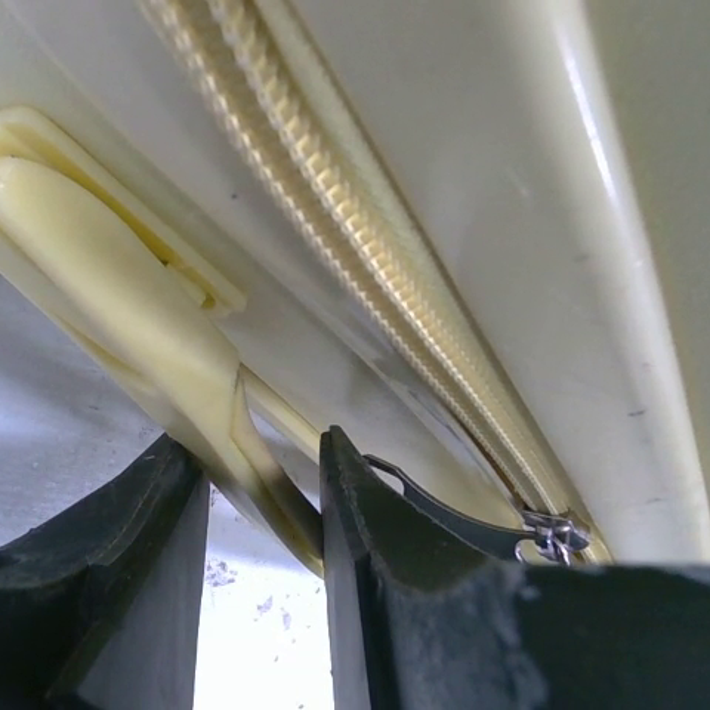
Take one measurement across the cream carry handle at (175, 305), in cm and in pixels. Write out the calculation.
Physical size ≈ 2.4 cm
Opposite edges: (109, 374), (212, 268)
Size in pixels = √((212 − 109)² + (374 − 268)²) = 148 px
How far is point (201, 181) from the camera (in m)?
0.089
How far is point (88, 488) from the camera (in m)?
0.181
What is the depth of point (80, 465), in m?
0.178
